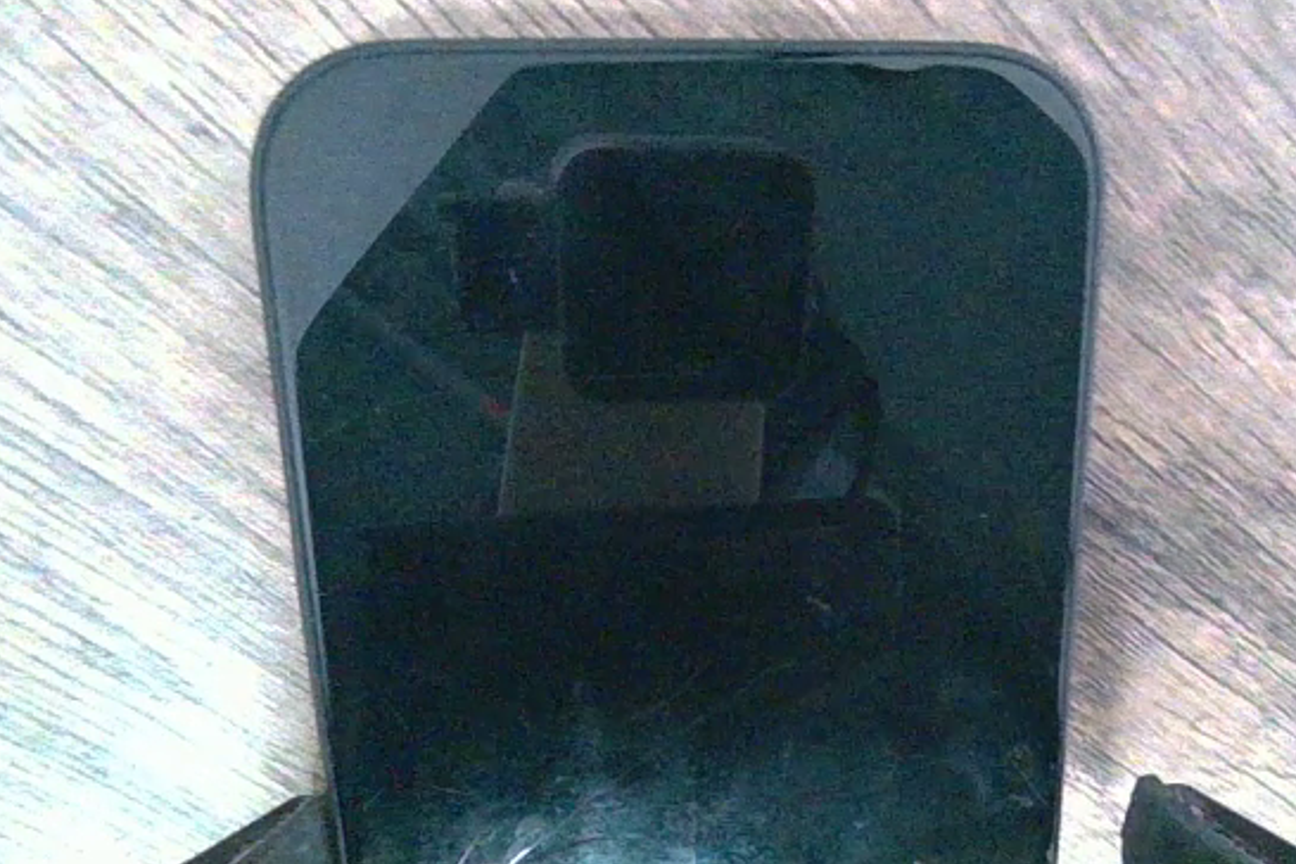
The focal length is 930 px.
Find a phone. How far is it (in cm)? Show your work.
Position in the image: (682, 350)
Endpoints: (297, 555), (1071, 555)
Apparent size = 1071 - 297 = 774 px
True size ≈ 7.1 cm
Depth = focal length * true size / apparent size = 930 * 7.1 / 774 = 8.5 cm
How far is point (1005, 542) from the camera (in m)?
0.088
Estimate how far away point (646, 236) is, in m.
0.078
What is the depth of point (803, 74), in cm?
7.6
